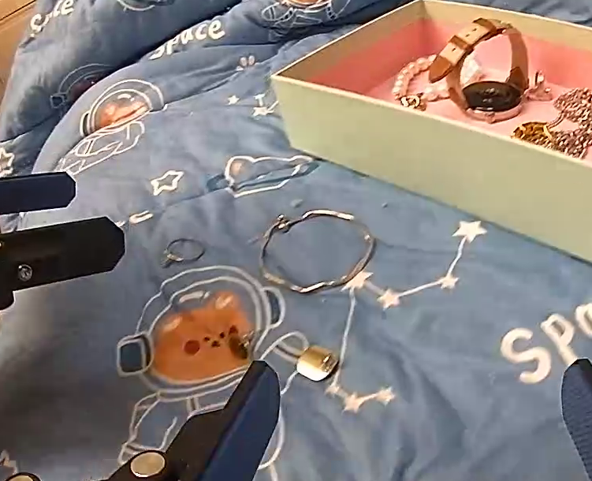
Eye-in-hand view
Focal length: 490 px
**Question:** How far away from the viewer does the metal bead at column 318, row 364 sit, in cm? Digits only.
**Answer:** 17.9

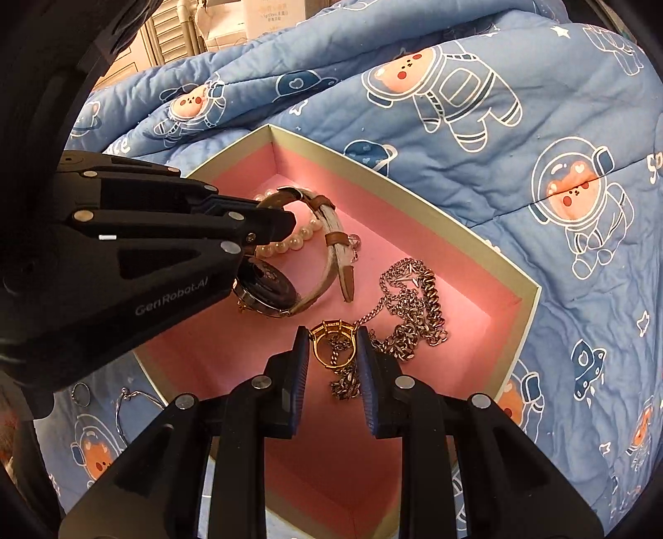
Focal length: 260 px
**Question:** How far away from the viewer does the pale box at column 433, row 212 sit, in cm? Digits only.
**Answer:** 11.9

